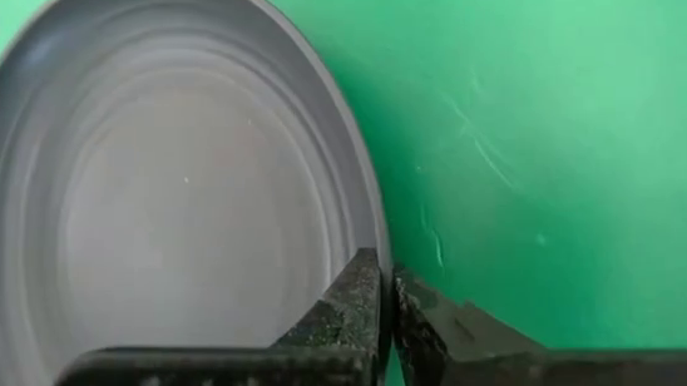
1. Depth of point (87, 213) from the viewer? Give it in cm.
Maybe 15.9 cm.
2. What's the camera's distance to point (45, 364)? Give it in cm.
16.1 cm.
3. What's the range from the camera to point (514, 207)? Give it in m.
Around 0.106 m.
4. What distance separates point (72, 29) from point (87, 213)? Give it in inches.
approx 2.7 in
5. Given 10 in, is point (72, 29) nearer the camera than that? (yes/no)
yes
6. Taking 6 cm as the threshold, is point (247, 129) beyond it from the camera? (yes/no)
yes
